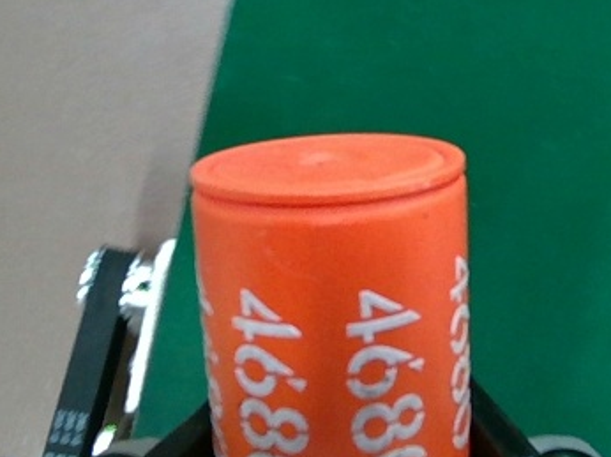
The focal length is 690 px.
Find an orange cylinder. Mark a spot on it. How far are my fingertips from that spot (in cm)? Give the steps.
Where the fingertips would meet: pixel (356, 398), depth ≈ 16.4 cm
Orange cylinder: pixel (329, 237), depth ≈ 9.6 cm
Forward = object depth - fingertip depth = 9.6 - 16.4 = -6.8 cm
Right of the fingertips ≈ 0.1 cm
Down from the fingertips ≈ -4.9 cm
Total distance = √(forward² + right² + down²) = √((-6.8)² + 0.1² + (-4.9)²) = 8.4 cm
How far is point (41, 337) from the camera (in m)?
0.244
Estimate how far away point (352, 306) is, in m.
0.098
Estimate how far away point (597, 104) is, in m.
0.194
